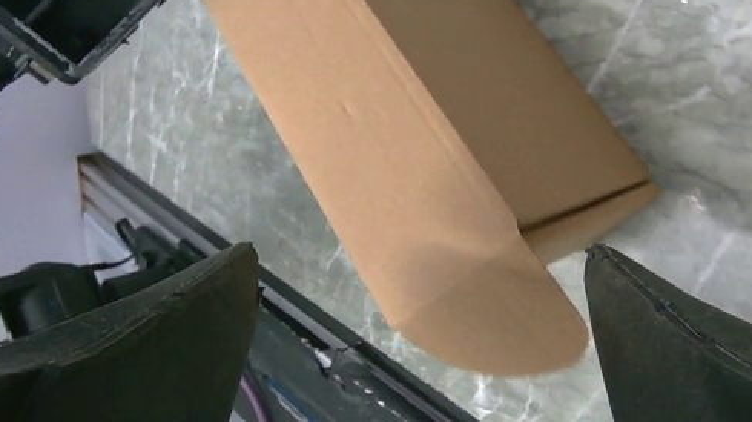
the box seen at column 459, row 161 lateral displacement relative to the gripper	1.0 centimetres to the right
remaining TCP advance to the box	3.5 centimetres
